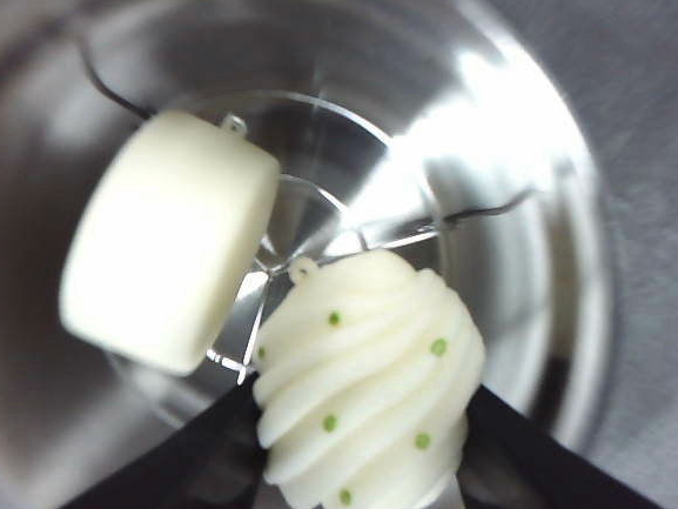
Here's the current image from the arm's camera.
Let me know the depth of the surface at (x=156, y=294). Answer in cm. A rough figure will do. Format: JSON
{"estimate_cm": 12}
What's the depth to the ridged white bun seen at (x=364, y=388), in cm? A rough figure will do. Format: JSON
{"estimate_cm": 9}
